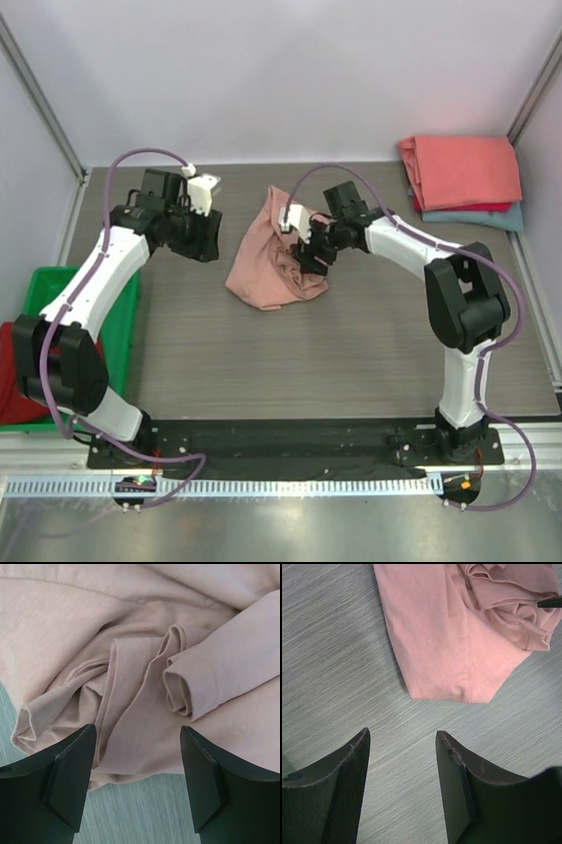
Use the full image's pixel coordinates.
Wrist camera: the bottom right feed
gripper advance to level with the shirt seen at <447, 669> - 11.2 centimetres
the shirt seen at <447, 669> sideways correction - 4.6 centimetres to the right
